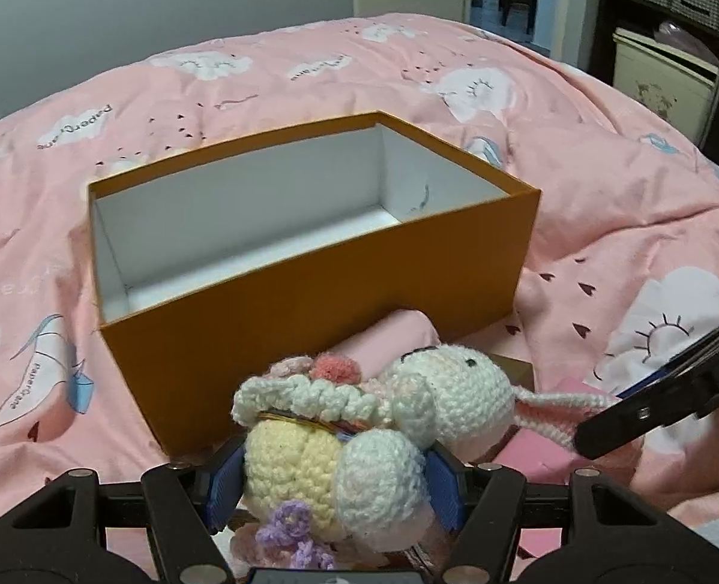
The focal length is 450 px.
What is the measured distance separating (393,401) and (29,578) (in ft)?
0.345

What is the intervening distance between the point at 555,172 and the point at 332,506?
1.366ft

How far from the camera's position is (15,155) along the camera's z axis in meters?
0.637

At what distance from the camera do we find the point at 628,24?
1.605m

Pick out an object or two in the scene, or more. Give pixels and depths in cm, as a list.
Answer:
- open orange box [309, 306]: 24.4 cm
- pink cloud-print quilt [2, 300]: 32.8 cm
- crocheted bunny doll [364, 426]: 12.7 cm

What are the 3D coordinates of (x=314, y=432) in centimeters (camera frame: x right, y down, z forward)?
(-1.3, 4.2, 12.9)

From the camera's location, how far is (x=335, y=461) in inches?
4.75

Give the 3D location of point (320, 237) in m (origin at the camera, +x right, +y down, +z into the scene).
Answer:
(-0.039, -0.055, 0.452)

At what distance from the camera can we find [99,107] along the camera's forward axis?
2.367 feet

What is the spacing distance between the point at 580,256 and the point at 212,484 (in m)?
0.368

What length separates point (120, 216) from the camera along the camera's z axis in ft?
1.151

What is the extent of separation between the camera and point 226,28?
184.7cm

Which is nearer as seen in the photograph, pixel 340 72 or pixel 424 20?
pixel 340 72

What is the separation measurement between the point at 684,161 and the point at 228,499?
737 mm

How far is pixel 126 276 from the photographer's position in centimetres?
38.4

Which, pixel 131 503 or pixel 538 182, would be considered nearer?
pixel 131 503

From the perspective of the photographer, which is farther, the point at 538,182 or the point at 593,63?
the point at 593,63

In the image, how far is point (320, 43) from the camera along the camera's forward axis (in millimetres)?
1075
